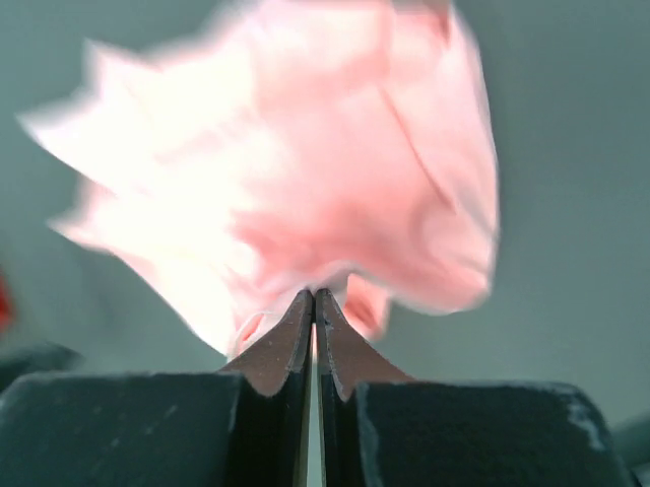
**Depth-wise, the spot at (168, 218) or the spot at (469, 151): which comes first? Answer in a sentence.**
Of the spot at (469, 151) and the spot at (168, 218), the one nearer the lens is the spot at (469, 151).

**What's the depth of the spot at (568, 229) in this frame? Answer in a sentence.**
The camera sees the spot at (568, 229) at a depth of 25.1 cm.

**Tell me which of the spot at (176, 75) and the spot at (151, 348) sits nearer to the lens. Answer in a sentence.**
Of the spot at (176, 75) and the spot at (151, 348), the one in front from the camera's view is the spot at (176, 75).

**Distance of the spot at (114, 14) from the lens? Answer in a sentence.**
The range from the camera to the spot at (114, 14) is 41.1 cm.

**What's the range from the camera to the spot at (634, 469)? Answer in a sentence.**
The z-distance from the camera to the spot at (634, 469) is 24.8 cm.

